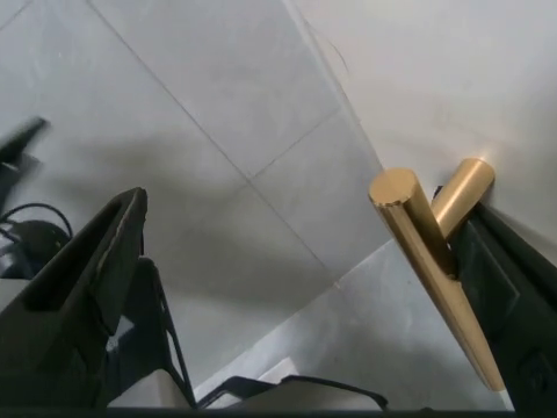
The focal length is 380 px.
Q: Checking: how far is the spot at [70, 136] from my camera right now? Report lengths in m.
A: 0.537 meters
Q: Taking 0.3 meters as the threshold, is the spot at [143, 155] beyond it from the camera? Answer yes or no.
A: yes
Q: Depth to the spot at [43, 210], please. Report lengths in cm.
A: 58.1 centimeters
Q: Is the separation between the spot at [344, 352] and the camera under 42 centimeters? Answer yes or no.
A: no
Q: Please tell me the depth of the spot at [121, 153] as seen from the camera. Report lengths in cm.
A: 57.6 centimeters
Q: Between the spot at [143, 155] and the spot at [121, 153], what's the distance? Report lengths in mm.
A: 33 millimeters
